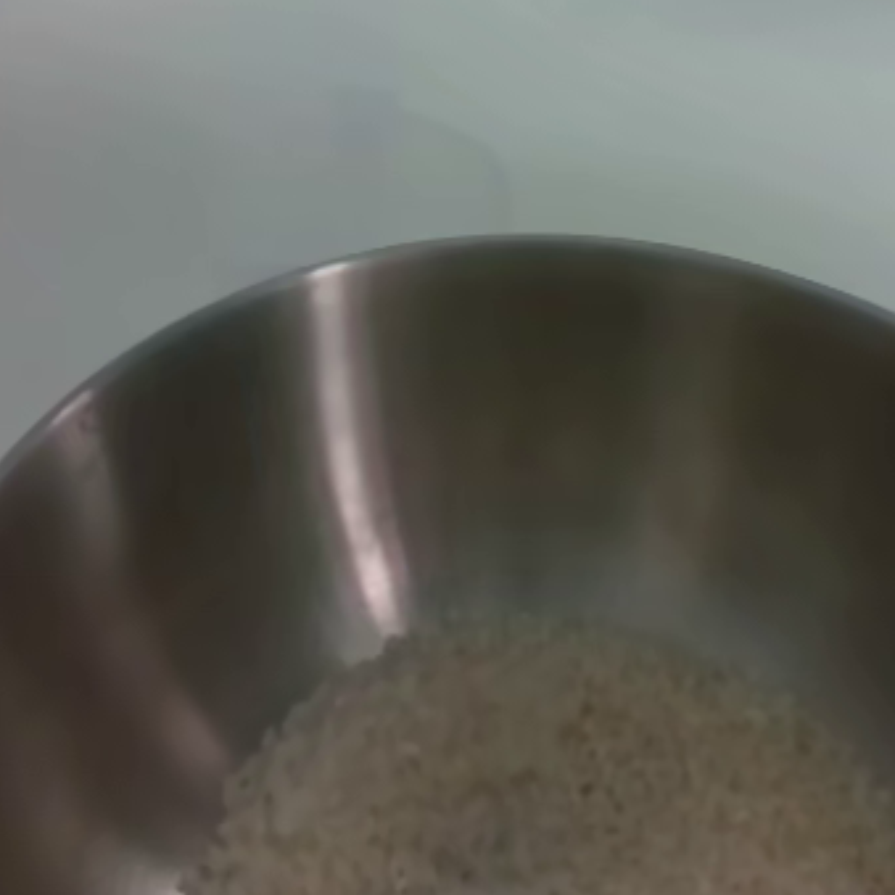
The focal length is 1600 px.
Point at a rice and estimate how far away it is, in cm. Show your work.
Pixel: (571, 777)
Edges: (249, 761), (861, 761)
Span in pixels = 861 - 249 = 612 px
Actual span ~ 12.9 cm
Distance = focal length * actual span / span in pixels = 1600 * 12.9 / 612 = 33.7 cm
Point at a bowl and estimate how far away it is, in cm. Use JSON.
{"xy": [555, 537], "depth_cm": 37.6}
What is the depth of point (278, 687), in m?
0.35
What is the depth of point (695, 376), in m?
0.37
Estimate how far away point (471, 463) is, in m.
0.37
